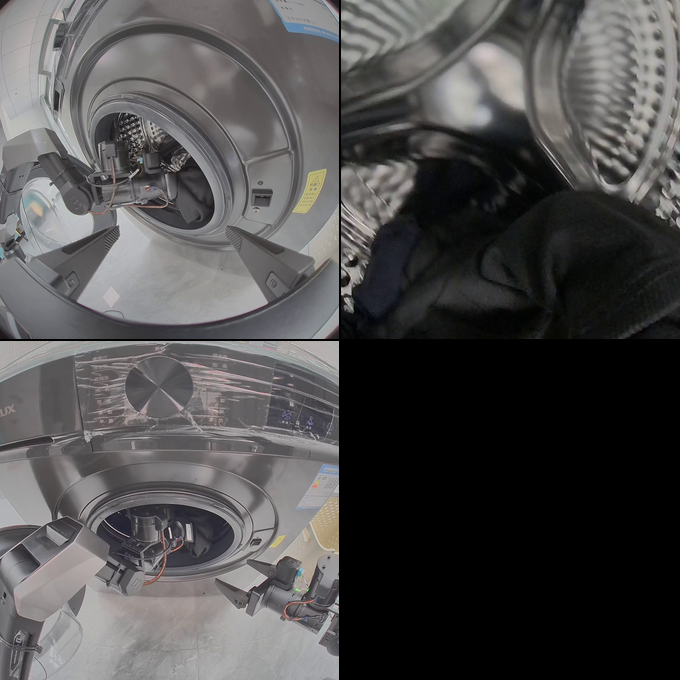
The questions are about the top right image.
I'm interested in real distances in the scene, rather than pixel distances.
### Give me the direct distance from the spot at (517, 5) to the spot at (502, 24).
2.1 cm

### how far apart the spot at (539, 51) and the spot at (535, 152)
9.6 cm

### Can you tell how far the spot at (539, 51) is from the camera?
17.3 cm

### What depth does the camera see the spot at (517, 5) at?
15.6 cm

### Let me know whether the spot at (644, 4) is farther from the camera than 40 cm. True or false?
False

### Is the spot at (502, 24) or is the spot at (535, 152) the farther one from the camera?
The spot at (535, 152)

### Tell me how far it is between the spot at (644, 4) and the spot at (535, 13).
18.1 cm

